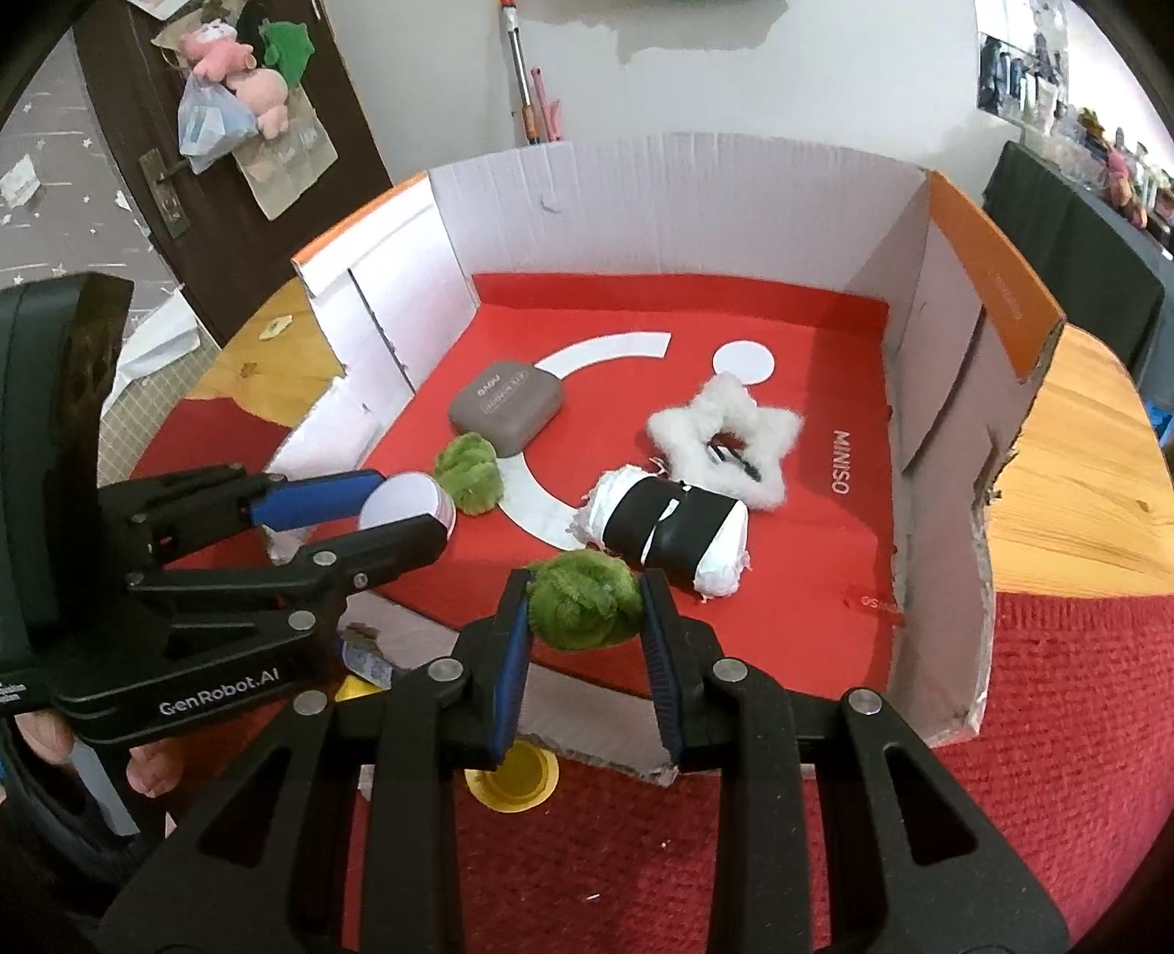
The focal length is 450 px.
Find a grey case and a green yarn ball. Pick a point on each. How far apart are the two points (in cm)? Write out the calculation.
Grey case: at (511, 398), depth ≈ 20.9 cm
Green yarn ball: at (585, 594), depth ≈ 10.4 cm
Difference in the image plane ≈ 7.1 cm
Depth difference = 20.9 - 10.4 = 10.5 cm
Distance = √(difference in the image plane² + depth difference²) = √(7.1² + 10.5²) = 12.7 cm
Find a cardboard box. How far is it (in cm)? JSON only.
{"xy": [899, 316], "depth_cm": 18.3}
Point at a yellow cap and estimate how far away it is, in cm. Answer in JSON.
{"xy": [523, 783], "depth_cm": 12.3}
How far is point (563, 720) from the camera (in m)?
0.103
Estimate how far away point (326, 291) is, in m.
0.186
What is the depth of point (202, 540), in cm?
12.2
